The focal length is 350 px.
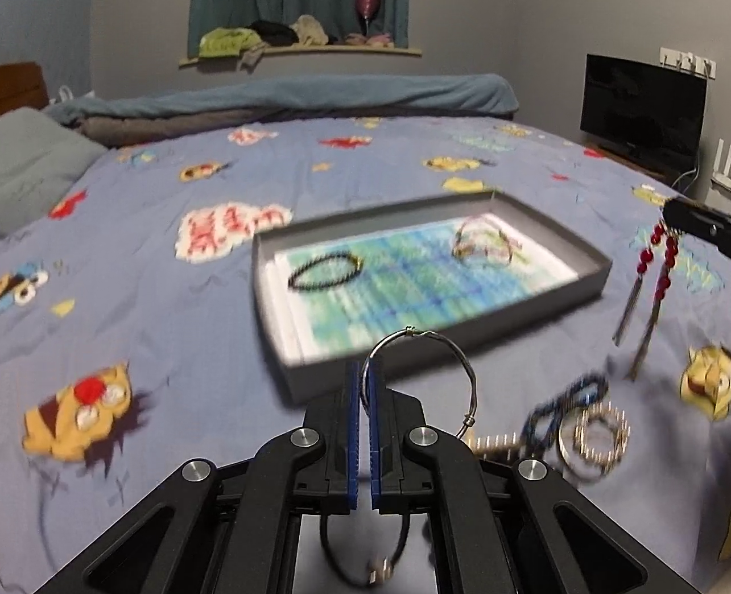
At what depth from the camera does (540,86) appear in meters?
1.792

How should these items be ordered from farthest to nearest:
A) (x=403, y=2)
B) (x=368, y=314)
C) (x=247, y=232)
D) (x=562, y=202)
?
(x=403, y=2) > (x=562, y=202) > (x=247, y=232) > (x=368, y=314)

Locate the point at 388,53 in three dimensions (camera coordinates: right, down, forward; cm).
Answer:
(16.0, -165.3, 196.4)

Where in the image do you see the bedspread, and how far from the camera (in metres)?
[137, 260], 0.339 metres

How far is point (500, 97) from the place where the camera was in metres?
1.144

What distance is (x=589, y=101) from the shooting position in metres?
1.329

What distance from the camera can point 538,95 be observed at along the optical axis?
1837 mm

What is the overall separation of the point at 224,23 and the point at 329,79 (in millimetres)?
1643

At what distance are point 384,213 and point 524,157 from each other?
0.518m

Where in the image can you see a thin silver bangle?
[418,362]

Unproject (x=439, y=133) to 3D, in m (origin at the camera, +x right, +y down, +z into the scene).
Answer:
(0.204, -0.448, 0.876)

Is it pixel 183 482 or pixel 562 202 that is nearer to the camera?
pixel 183 482

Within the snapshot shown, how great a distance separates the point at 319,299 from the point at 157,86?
230.0 centimetres

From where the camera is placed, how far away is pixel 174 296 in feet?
0.957

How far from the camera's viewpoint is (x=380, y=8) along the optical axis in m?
2.053

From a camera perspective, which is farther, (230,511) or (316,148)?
(316,148)

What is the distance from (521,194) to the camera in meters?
0.501

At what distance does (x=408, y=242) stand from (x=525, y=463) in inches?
12.23

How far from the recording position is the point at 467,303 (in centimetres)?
28.3
